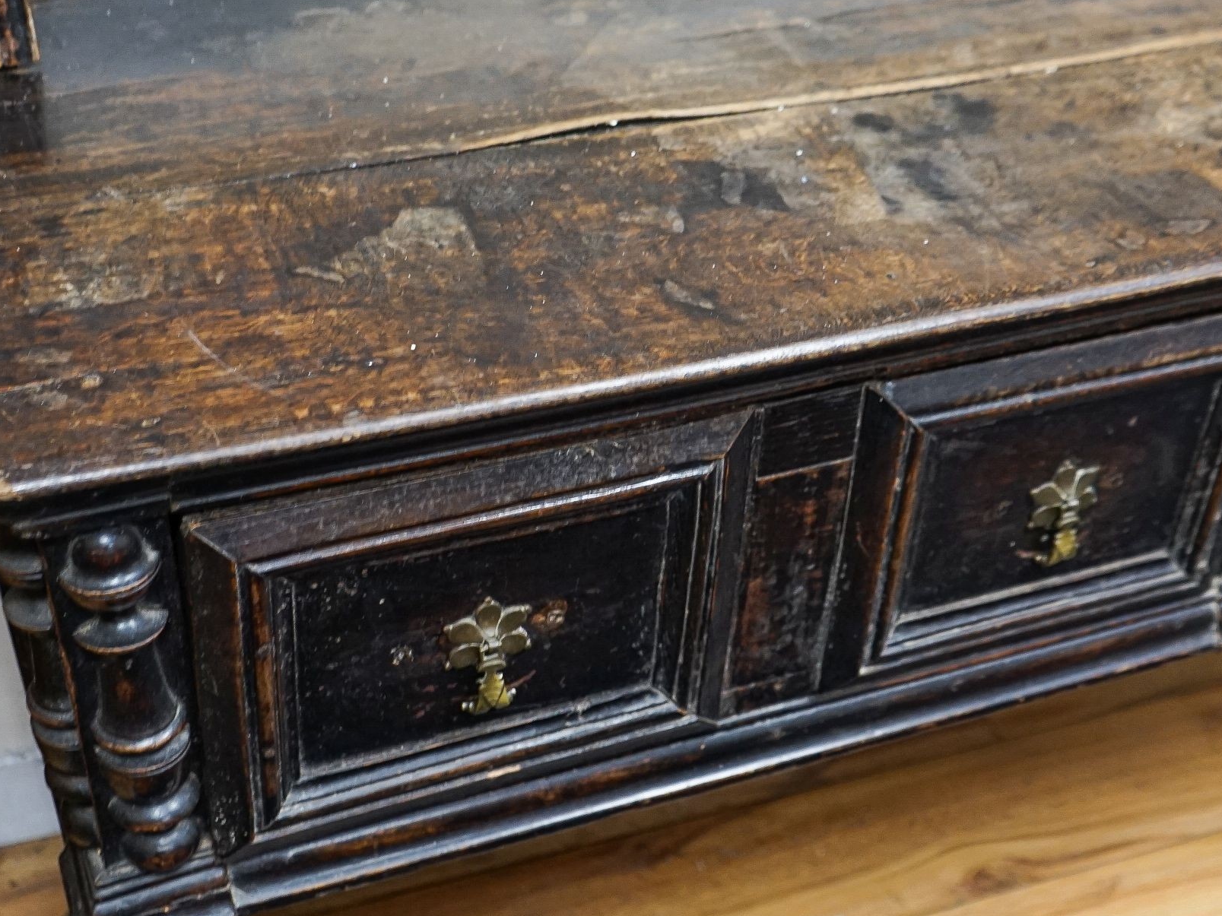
Measured along its longest side, the dresser drawer located at column 468, row 613 is about 261 mm.
The dresser drawer located at column 468, row 613 is at a depth of 1188 mm.
